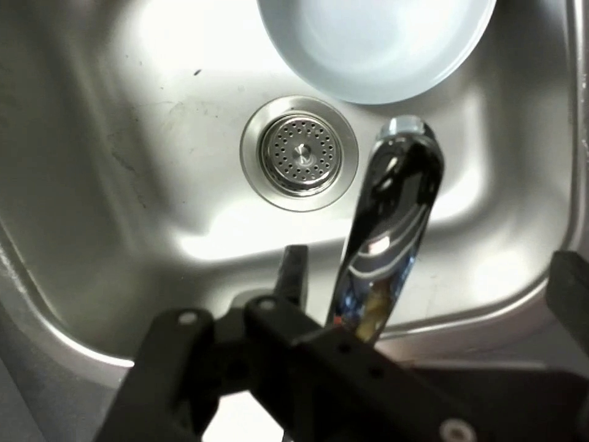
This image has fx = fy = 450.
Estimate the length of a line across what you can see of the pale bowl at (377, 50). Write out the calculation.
Physical span: about 14.9 cm
Opposite edges: (278, 52), (470, 52)
Apparent span = 470 - 278 = 192 px
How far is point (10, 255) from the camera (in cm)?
34.3
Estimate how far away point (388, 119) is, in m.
0.423
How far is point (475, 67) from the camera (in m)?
0.386
